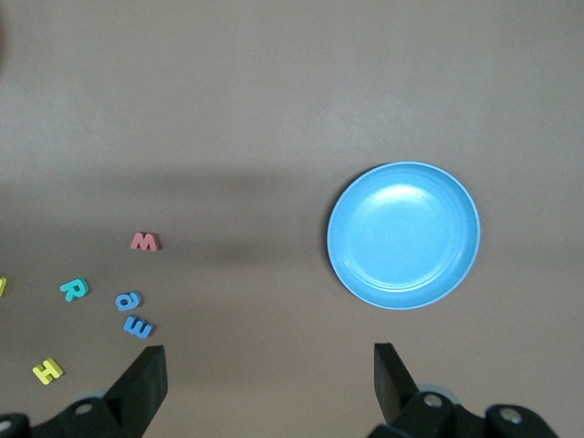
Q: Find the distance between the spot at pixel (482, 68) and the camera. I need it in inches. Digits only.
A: 17.5
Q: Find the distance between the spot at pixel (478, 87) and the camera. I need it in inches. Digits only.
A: 17.7
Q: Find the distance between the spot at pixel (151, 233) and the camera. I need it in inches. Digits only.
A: 19.3
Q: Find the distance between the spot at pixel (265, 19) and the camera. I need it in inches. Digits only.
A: 17.3
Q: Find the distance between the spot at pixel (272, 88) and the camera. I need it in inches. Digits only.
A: 17.9
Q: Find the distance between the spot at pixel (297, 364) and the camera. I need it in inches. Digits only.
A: 20.6
